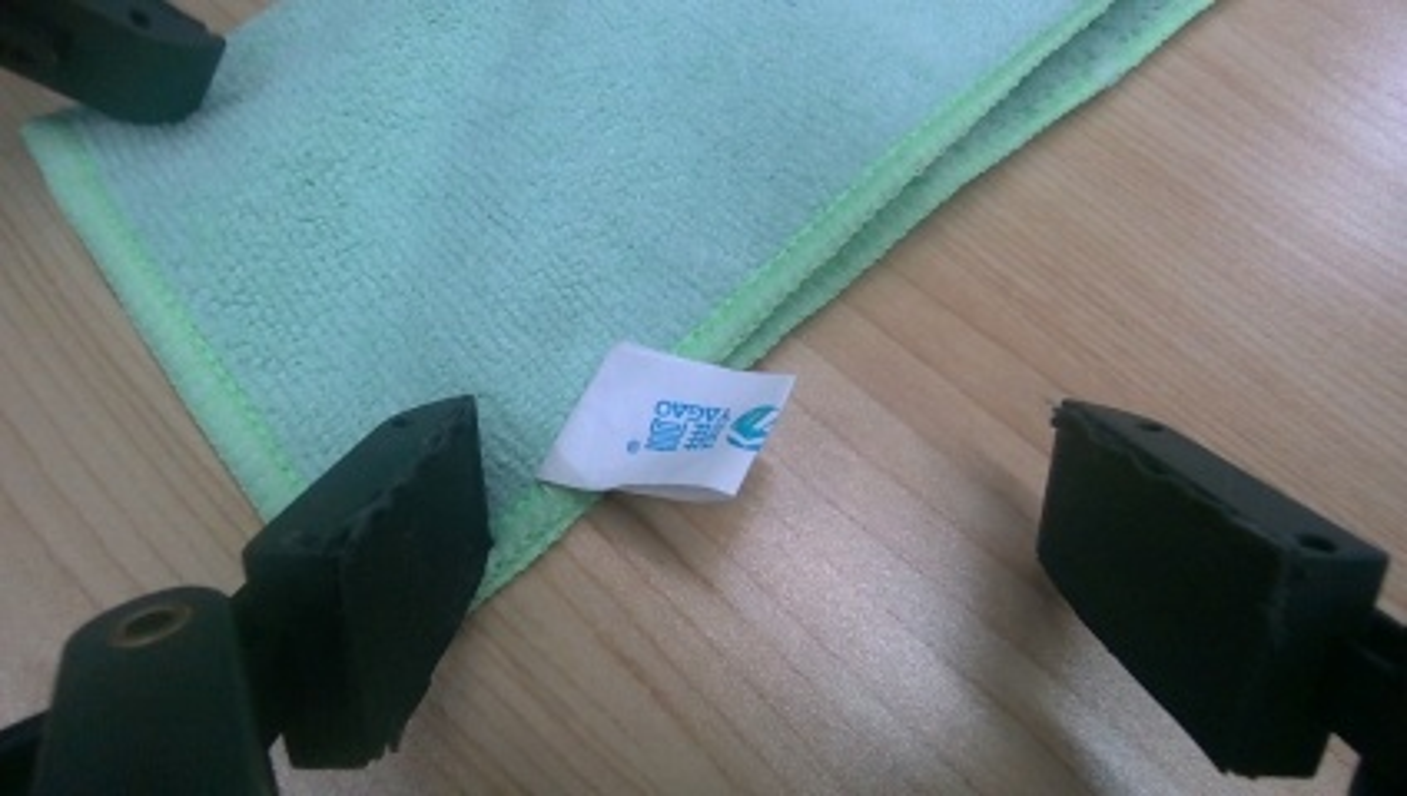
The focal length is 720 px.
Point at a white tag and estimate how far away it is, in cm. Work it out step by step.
Location: (671, 422)
Endpoints: (574, 410), (760, 447)
Size in the image = √((760 − 574)² + (447 − 410)²) = 190 px
Actual size ≈ 2.5 cm
Distance from the camera = focal length × actual size ÷ size in the image = 720 × 2.5 ÷ 190 = 9.5 cm
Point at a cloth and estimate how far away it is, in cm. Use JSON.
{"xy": [476, 190], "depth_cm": 12.6}
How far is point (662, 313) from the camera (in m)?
0.12
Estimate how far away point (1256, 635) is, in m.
0.06
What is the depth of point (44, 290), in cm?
12.3
